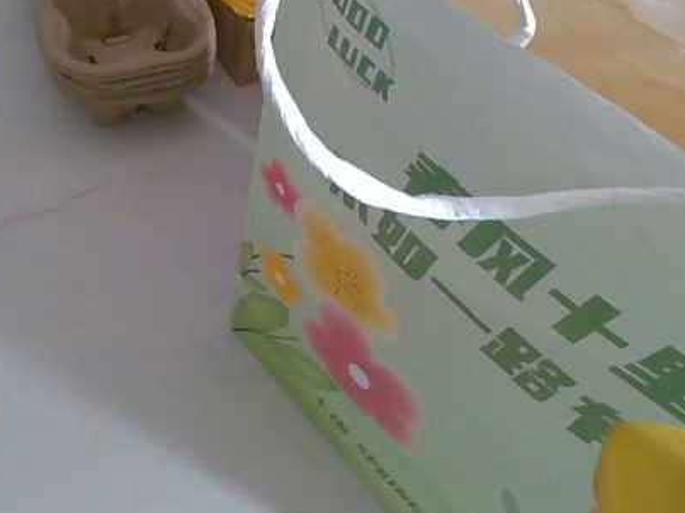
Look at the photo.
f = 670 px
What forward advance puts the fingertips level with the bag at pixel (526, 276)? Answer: About 6.8 centimeters, forward only.
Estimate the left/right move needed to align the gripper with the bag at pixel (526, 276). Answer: Something like 6.4 centimeters right.
